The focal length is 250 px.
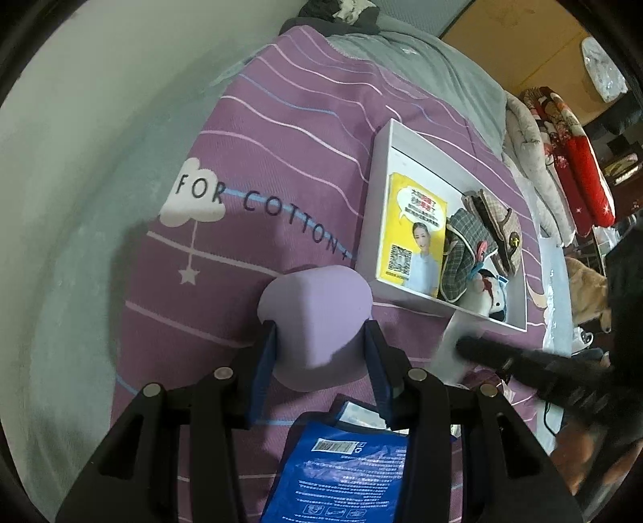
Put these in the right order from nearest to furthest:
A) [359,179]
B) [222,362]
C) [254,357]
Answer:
[254,357], [222,362], [359,179]

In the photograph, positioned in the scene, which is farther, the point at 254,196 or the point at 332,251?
the point at 332,251

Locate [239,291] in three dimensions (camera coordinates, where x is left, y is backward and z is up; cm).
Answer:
(4.4, -13.4, -1.4)

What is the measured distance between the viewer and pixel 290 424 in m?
0.14

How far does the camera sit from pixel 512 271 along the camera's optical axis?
28.0cm

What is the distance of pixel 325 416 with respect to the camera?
144 millimetres

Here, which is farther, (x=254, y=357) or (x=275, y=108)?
(x=275, y=108)

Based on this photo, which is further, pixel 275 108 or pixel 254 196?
pixel 275 108

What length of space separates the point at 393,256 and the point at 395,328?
0.200 feet

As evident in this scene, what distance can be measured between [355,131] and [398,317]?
0.612 feet

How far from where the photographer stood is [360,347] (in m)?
0.12

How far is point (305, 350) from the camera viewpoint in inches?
4.26

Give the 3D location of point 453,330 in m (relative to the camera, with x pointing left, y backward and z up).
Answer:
(-0.087, -0.138, -0.041)

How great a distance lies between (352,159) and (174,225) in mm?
163

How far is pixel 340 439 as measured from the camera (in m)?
0.12

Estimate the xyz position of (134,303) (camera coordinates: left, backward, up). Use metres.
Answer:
(0.100, -0.106, -0.020)

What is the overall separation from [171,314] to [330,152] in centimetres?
17.6

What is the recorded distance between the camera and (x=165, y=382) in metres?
0.10

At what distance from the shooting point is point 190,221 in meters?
0.13

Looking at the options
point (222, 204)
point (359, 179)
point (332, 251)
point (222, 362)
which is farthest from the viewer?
point (359, 179)

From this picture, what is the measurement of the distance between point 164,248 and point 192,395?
0.289 feet

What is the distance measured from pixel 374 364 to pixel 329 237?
0.353 ft

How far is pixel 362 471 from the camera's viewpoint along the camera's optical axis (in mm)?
123
